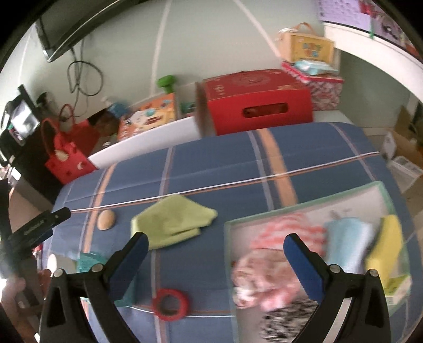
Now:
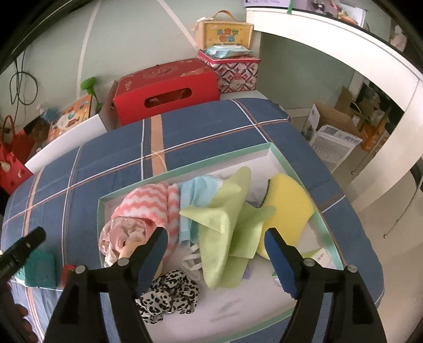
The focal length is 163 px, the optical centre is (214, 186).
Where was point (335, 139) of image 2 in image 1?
[404, 169]
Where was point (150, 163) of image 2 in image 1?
[275, 185]
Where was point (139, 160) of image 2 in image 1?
[259, 180]
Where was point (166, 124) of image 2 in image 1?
[280, 141]
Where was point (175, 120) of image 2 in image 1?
[287, 139]
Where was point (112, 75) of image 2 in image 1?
[191, 75]
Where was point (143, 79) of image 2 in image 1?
[236, 86]
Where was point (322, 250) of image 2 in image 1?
[407, 277]
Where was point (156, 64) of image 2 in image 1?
[241, 70]
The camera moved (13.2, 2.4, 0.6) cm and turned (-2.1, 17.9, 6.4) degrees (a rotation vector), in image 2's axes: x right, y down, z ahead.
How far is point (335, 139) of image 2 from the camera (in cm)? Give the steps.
Match in image 1: (404, 169)
Lens distortion: too large to triangulate
Depth by eye ~ 44.5 cm
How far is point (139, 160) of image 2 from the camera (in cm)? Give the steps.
Match in image 1: (259, 180)
Lens distortion: too large to triangulate
Depth by eye ~ 28.3 cm
